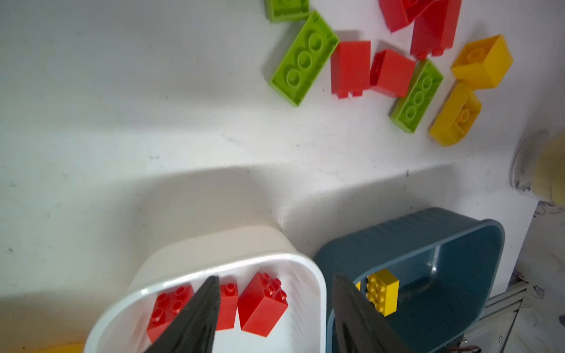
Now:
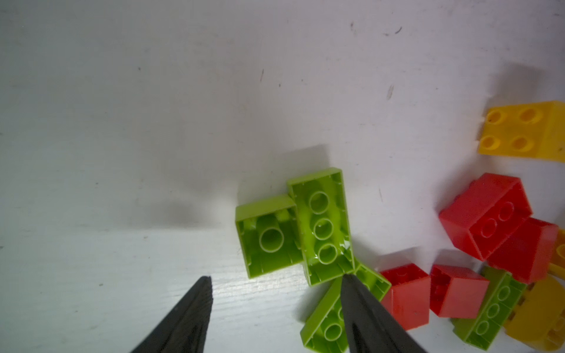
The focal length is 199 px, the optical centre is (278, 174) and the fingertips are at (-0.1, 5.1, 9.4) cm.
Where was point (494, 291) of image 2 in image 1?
[418, 76]
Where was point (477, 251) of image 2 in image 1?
[404, 16]
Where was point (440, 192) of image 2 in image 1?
out of view
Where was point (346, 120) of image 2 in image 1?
out of view
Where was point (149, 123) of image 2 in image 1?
out of view
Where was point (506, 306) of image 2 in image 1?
[427, 98]
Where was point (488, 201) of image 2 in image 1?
out of view
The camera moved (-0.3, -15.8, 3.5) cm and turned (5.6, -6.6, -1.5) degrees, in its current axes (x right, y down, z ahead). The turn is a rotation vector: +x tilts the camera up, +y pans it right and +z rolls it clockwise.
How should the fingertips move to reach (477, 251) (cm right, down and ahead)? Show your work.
In image 1: (404, 16)
Lens distortion: small
With the camera's turn undone = (404, 16) rotated by (-5.6, 6.6, 1.5) degrees = (432, 38)
Shift in y = 38 - 251 = -213 px
Pixels from centre = 38 - 174 = -136 px
Depth = (focal length * move down - pixels from centre * move ahead) / shift = (199 * (-15.8) - (-136) * 3.5) / (-213) = (-3144.2 - (-476)) / (-213) = -2668.2 / (-213) = 12.5 cm
Right of the camera ≈ 12.6 cm
Down from the camera ≈ 4.5 cm
Offset = (right, down, depth) - fingertips = (12.6, 4.5, 12.5) - (-0.1, 5.1, 9.4) = (12.7, -0.6, 3.1) cm
Would closing now pinch that exact spot? no
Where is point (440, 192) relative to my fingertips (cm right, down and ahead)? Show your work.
In image 1: out of view, so can't triangulate
Depth ≈ 14.8 cm
Right of the camera = (x - centre x) * depth / focal length = (440 - 278) * 14.8 / 199 = 12.0 cm
Down from the camera = (y - centre y) * depth / focal length = (192 - 174) * 14.8 / 199 = 1.3 cm
Offset = (right, down, depth) - fingertips = (12.0, 1.3, 14.8) - (-0.1, 5.1, 9.4) = (12.1, -3.8, 5.4) cm
Would closing now pinch that exact spot? no
